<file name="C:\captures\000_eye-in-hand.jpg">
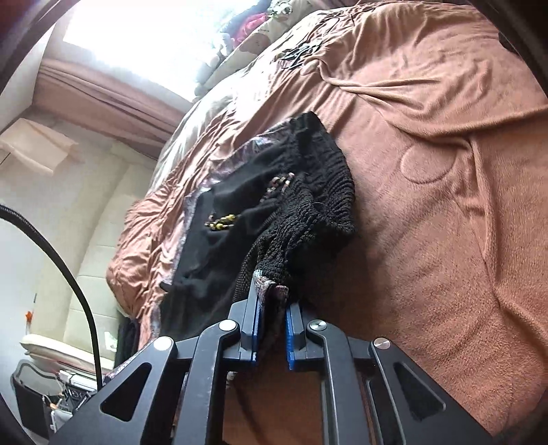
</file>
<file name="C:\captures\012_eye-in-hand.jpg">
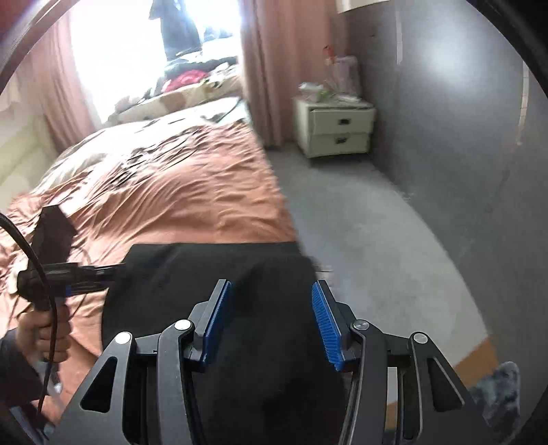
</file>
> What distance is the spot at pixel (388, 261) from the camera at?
867 mm
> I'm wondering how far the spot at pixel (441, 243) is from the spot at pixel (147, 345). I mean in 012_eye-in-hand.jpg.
1278 mm
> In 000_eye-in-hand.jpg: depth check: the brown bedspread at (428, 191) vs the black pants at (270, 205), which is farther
the black pants
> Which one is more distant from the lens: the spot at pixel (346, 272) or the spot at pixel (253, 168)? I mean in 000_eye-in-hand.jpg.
the spot at pixel (253, 168)
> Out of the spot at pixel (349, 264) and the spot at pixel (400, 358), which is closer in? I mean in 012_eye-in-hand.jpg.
the spot at pixel (400, 358)
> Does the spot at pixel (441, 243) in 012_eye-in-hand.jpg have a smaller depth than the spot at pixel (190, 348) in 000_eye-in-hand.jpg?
no
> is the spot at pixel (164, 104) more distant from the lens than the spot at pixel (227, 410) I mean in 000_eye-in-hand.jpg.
yes
